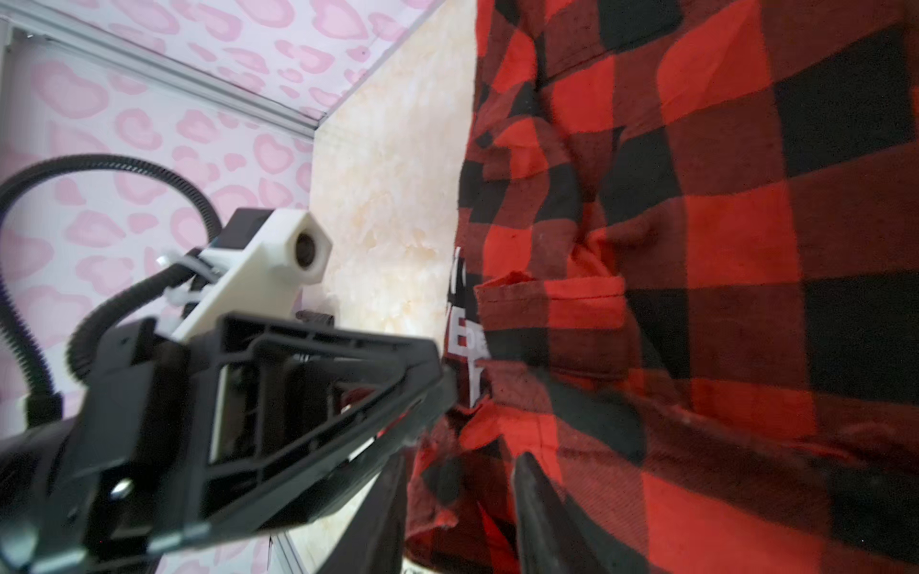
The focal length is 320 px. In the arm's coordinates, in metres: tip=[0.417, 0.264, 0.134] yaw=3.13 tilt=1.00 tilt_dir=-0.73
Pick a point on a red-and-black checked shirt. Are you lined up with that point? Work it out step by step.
Red-and-black checked shirt: at (684, 285)
Where the gripper would land, going straight down: (561, 429)
Offset right in the picture ≈ 0.036 m
Offset up in the picture ≈ 0.056 m
Picture right, in the arm's axes = (cos(yaw), sin(yaw)) = (cos(3.13), sin(3.13)) = (-1.000, 0.012)
Picture up, in the arm's axes = (-sin(yaw), cos(yaw)) = (-0.012, -1.000)
Move = offset right × picture right + offset up × picture up = 0.036 × (-1.000, 0.012) + 0.056 × (-0.012, -1.000) = (-0.037, -0.056) m
New position = tip + move = (0.417, 0.264) + (-0.037, -0.056) = (0.380, 0.208) m
Length of the move = √((-0.037)² + (-0.056)²) = 0.067 m
Lined up (within 0.02 m)? 0.067 ≥ 0.02, so no
